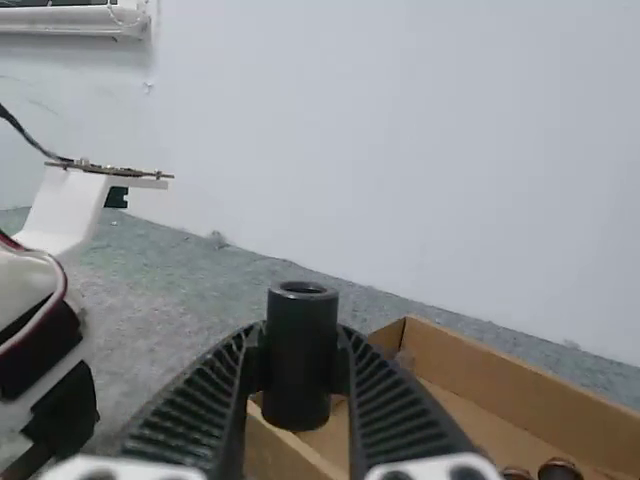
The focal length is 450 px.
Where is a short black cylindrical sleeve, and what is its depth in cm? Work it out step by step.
Pixel: (298, 350)
Edges: (263, 356), (336, 356)
Apparent size = 336 - 263 = 73 px
Physical size ~ 1.9 cm
Depth = focal length * physical size / apparent size = 450 * 1.9 / 73 = 11.7 cm
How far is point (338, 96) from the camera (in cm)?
48.1
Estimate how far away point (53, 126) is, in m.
0.709
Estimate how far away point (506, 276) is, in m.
0.441
